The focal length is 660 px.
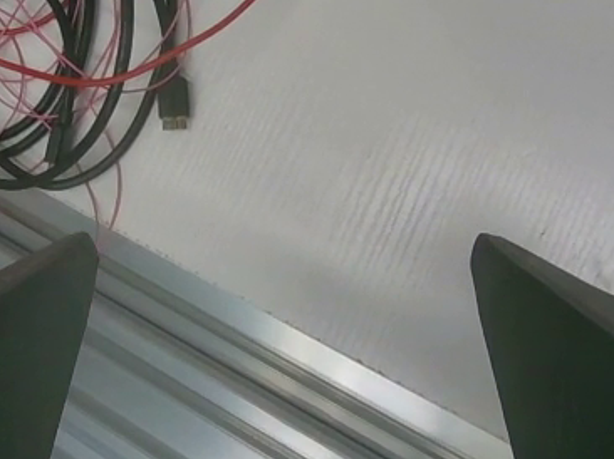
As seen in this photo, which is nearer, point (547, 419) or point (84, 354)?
point (547, 419)

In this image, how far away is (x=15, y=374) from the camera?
109 millimetres

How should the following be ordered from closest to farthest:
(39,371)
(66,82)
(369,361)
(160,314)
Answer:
1. (39,371)
2. (66,82)
3. (369,361)
4. (160,314)

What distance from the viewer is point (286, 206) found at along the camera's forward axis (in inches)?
12.20

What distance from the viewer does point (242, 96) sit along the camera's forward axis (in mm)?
315

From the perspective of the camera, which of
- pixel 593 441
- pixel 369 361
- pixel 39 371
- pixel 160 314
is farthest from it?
pixel 160 314

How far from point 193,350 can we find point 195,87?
12.9 centimetres

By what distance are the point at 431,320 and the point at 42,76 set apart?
202 millimetres

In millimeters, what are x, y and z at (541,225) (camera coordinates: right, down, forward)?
(100, -2, 285)

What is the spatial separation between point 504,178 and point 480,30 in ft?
0.221

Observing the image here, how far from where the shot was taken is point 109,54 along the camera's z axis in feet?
1.087

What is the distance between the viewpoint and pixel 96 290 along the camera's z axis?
1.089ft

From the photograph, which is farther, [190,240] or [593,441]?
[190,240]

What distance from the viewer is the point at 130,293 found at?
0.328 metres

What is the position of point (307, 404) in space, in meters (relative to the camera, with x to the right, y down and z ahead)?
(0.000, 0.080, 0.308)

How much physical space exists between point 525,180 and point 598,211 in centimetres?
3.2

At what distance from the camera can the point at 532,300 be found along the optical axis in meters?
0.116

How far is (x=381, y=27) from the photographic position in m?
0.300

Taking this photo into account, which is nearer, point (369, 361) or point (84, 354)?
point (369, 361)

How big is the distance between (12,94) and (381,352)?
23.3cm

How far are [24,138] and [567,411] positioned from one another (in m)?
0.311

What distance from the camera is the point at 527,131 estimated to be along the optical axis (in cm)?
28.6

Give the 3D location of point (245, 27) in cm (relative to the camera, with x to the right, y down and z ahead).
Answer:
(-3.0, -10.0, 31.5)
